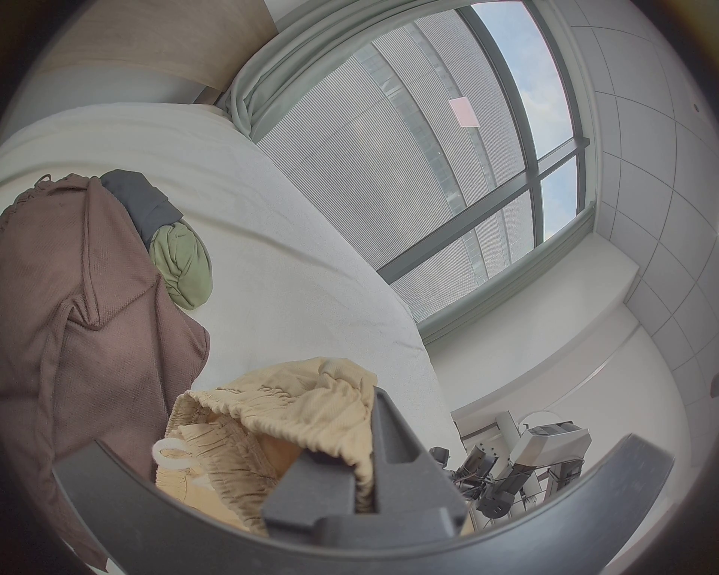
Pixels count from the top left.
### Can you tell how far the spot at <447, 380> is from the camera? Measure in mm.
Maybe 1813 mm.

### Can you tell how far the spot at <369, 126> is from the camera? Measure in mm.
Maybe 909 mm.

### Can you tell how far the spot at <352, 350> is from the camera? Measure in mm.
Maybe 527 mm.

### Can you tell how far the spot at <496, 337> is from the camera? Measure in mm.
Maybe 1729 mm.

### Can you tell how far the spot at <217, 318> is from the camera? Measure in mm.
Maybe 251 mm.

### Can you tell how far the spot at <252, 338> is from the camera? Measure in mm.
Maybe 289 mm.

